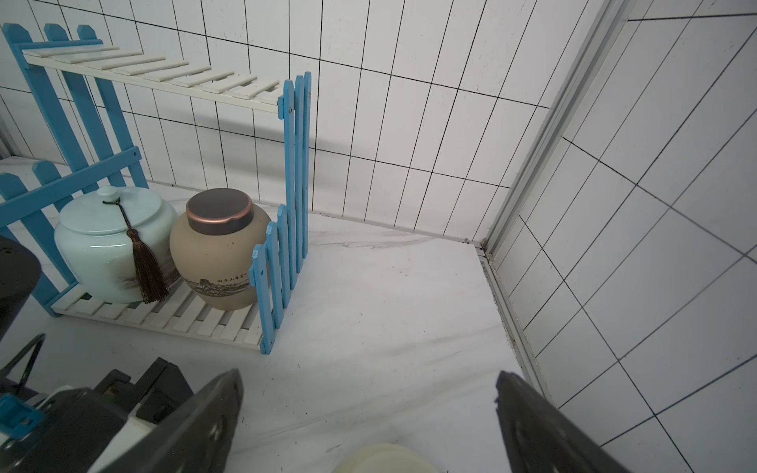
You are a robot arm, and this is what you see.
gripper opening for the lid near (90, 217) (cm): 5.8
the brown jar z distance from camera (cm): 30.5
